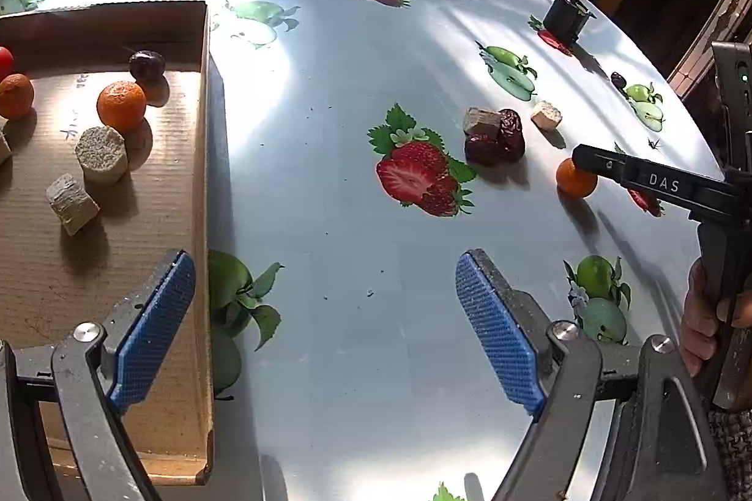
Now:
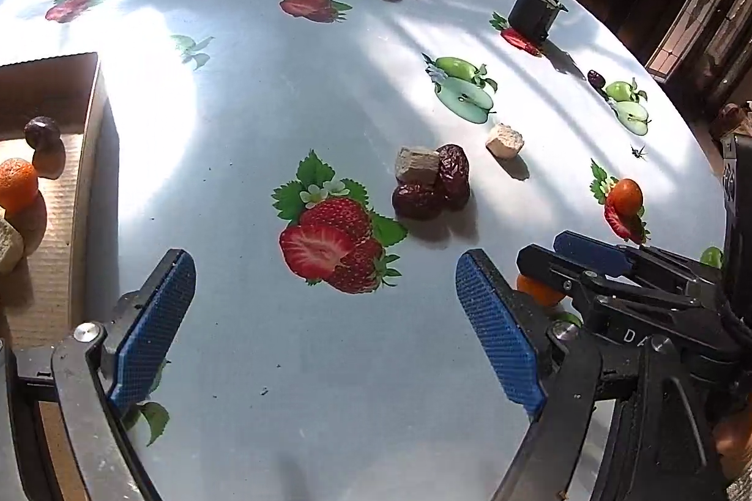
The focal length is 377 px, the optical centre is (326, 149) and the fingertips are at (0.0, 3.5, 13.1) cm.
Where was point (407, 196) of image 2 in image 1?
[477, 142]
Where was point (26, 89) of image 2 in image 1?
[126, 28]
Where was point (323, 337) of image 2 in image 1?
[416, 250]
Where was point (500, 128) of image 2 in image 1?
[543, 104]
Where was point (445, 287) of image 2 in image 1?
[507, 220]
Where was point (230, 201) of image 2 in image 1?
[332, 136]
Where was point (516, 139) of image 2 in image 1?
[556, 113]
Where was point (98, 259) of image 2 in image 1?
[213, 175]
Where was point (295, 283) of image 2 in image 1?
[391, 204]
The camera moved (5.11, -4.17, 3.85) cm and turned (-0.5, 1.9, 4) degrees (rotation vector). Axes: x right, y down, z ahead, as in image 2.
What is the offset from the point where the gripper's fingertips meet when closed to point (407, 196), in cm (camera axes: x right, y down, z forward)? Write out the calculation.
Match in image 1: (477, 142)
Lens distortion: small
Without the rotation = (477, 142) rotated by (0.5, -1.9, -4) degrees = (462, 129)
Parallax in y = 129 - 196 = -67 px
Pixels from centre = 129 - 149 = -20 px
Depth = (focal length * move down - pixels from centre * move ahead) / parallax = (377 * (-4.17) - (-20) * 3.85) / (-67) = (-1572.09 - (-77)) / (-67) = -1495.09 / (-67) = 22.3 cm
Right of the camera = (x - centre x) * depth / focal length = (407 - 326) * 22.3 / 377 = 4.8 cm
Down from the camera = (y - centre y) * depth / focal length = (196 - 149) * 22.3 / 377 = 2.8 cm
Offset = (right, down, depth) - fingertips = (4.8, 2.8, 22.3) - (0.0, 3.5, 13.1) = (4.8, -0.7, 9.2) cm
Between the fingers? no
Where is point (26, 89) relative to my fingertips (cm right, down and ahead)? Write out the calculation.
Match in image 1: (126, 28)
Lens distortion: too large to triangulate
Estimated depth ≈ 21.7 cm
Right of the camera ≈ -22.8 cm
Down from the camera ≈ -4.5 cm
Offset = (right, down, depth) - fingertips = (-22.8, -4.5, 21.7) - (0.0, 3.5, 13.1) = (-22.8, -8.0, 8.6) cm
Between the fingers? no
